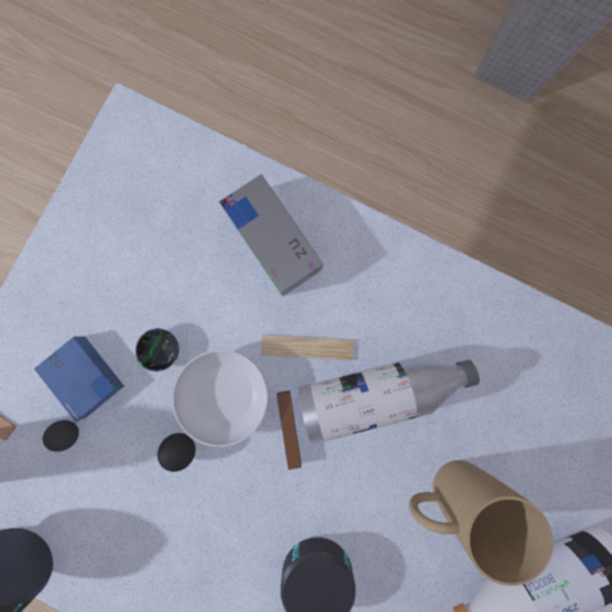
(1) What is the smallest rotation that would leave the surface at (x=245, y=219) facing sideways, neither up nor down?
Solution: 90 degrees
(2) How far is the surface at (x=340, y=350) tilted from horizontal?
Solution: 0 degrees
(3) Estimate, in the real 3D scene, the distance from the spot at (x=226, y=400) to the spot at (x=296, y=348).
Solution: 4 inches
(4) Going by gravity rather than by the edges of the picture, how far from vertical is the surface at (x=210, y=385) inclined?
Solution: 90 degrees
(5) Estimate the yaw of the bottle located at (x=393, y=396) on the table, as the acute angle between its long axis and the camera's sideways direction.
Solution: 14 degrees
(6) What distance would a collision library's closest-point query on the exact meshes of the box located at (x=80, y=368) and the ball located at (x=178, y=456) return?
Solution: 3 inches
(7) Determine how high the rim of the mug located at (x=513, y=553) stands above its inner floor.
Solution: 4 inches
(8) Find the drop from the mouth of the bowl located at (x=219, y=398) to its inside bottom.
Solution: 1 inch
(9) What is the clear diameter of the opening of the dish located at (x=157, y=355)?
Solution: 2 inches
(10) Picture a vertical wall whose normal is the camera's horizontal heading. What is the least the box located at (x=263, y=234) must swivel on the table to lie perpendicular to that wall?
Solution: 33 degrees
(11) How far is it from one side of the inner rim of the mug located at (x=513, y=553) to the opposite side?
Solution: 3 inches
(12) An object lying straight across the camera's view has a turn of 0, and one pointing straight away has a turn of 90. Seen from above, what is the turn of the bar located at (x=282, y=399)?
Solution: 81 degrees
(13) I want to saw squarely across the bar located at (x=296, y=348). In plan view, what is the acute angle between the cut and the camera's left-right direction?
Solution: 86 degrees
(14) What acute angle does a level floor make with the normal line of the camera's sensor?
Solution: 87 degrees
